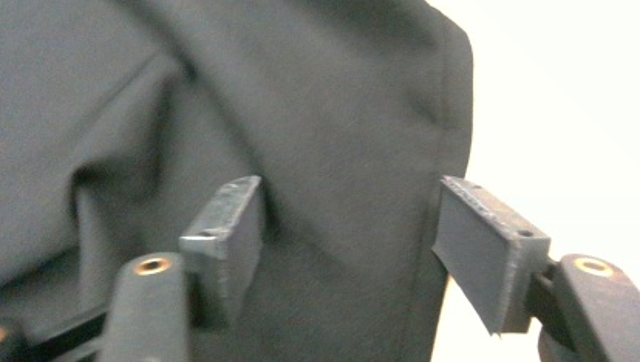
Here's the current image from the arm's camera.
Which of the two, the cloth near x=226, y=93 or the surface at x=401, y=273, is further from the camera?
The cloth near x=226, y=93.
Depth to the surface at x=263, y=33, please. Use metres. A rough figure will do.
0.14 m.
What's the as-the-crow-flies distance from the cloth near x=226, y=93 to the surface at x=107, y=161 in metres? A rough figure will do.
0.05 m.
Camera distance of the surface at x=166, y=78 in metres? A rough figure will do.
0.13 m.
